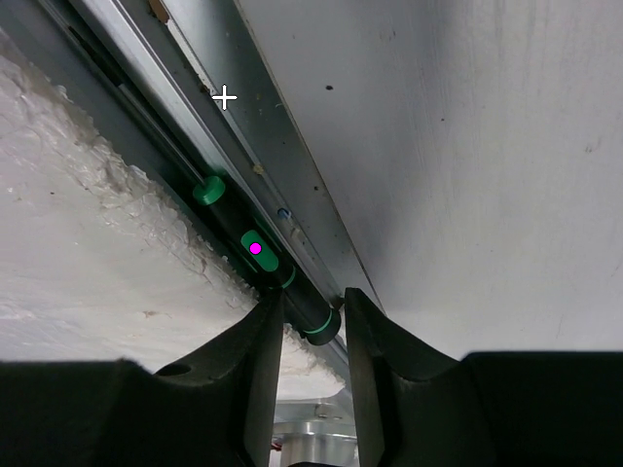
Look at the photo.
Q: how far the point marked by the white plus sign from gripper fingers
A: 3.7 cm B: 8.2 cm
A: B
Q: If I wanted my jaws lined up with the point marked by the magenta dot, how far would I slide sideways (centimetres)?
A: 1.8 cm to the left.
